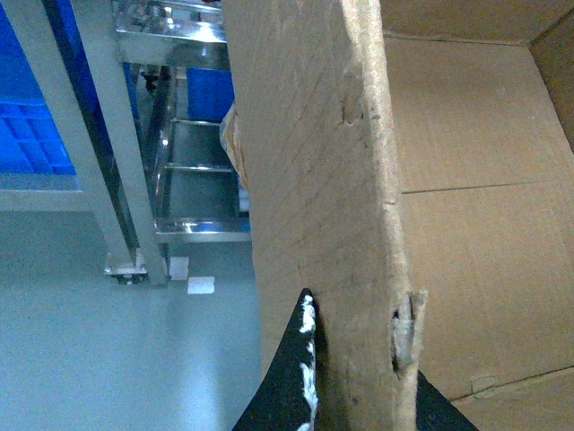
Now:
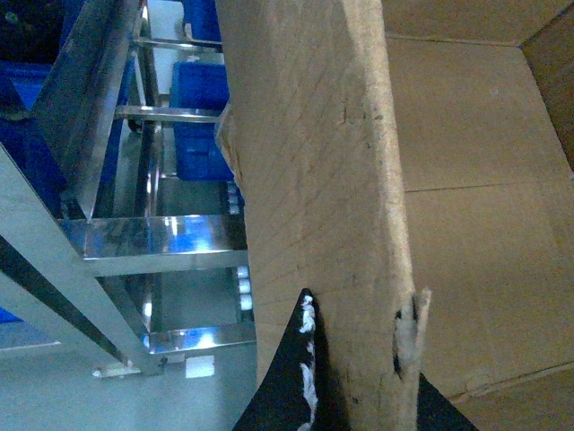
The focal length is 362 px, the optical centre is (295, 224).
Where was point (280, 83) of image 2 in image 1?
moved
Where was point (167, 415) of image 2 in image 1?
[169, 320]
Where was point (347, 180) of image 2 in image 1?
moved
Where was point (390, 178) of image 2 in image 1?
moved
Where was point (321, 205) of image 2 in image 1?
moved
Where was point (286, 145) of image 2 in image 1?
moved
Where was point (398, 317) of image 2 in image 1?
on the gripper
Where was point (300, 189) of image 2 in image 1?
moved
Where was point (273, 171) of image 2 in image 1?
moved
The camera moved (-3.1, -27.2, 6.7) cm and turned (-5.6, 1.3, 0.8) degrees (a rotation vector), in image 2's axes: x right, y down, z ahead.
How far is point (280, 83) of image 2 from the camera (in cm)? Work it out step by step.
In image 1: it moved, so can't triangulate
Depth by eye ~ 11.2 cm
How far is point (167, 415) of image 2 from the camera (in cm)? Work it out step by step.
In image 1: (169, 320)
Lens distortion: small
With the camera's turn undone = (169, 320) rotated by (5.6, -1.3, -0.8) degrees = (164, 285)
Parallax in y = 285 - 415 = -130 px
Pixels from centre = 285 - 224 = 61 px
Depth = (focal length * move down - pixels from centre * move ahead) / parallax = (362 * (-27.2) - 61 * 6.7) / (-130) = (-9846.4 - 408.7) / (-130) = -10255.1 / (-130) = 78.9 cm
